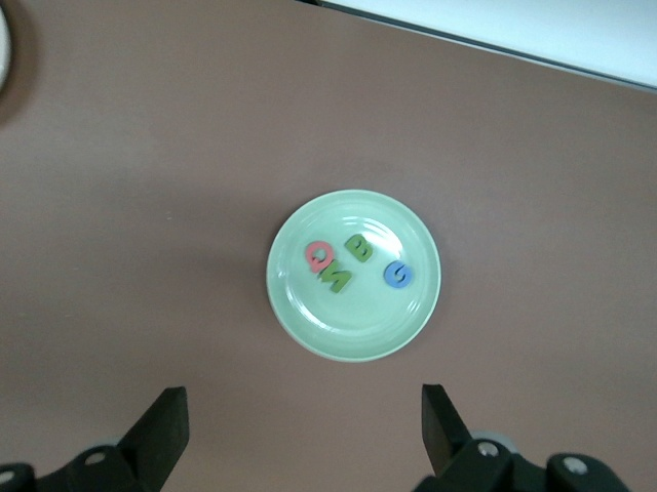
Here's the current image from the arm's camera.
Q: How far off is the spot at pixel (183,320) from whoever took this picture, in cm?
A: 49.0 centimeters
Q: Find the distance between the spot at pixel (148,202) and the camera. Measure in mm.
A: 481 millimeters
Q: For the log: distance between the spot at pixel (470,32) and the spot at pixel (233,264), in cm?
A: 38.6 centimeters
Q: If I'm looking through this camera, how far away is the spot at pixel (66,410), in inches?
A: 19.9 inches
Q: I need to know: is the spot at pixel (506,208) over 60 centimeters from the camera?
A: no
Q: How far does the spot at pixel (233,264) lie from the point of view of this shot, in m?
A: 0.482 meters
